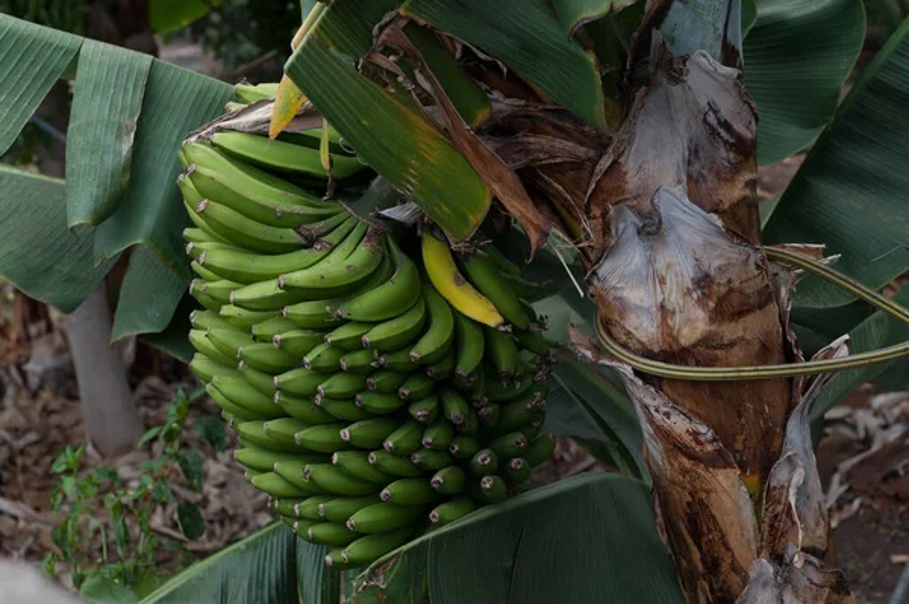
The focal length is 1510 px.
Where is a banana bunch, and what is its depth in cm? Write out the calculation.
Position in the image: (355, 351)
Opposite edges: (194, 140), (476, 506)
Span in pixels = sqrt((476 - 194)^2 + (506 - 140)^2) = 462 px
True span ≈ 54.2 cm
Depth = focal length * true span / span in pixels = 1510 * 54.2 / 462 = 177.1 cm
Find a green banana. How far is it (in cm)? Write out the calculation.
Position in the image: (270, 262)
Opposite edges: (205, 267), (355, 226)
Span in pixels = sqrt((355 - 205)^2 + (267 - 226)^2) = 156 px
True span ≈ 18.0 cm
Depth = focal length * true span / span in pixels = 1510 * 18.0 / 156 = 174.2 cm
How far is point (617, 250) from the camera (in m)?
1.69
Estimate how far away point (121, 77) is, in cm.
194.8
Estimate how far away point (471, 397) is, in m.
1.79
